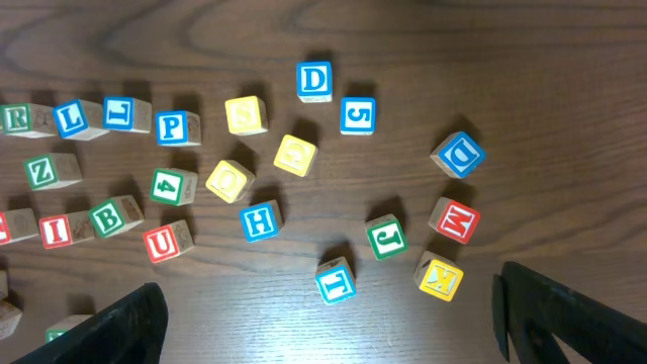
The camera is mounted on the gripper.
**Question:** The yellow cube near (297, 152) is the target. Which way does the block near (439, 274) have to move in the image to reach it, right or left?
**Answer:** Left

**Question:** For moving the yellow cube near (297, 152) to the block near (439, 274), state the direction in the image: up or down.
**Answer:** Down

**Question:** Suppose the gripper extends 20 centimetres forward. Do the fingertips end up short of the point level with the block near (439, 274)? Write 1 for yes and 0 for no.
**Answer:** 0

